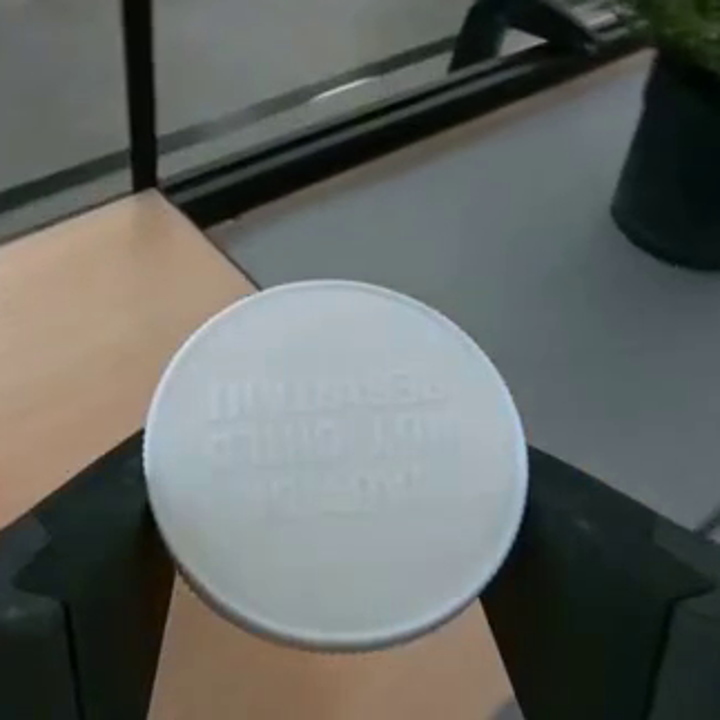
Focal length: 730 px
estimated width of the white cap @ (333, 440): 4 centimeters
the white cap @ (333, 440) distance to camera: 7 centimeters
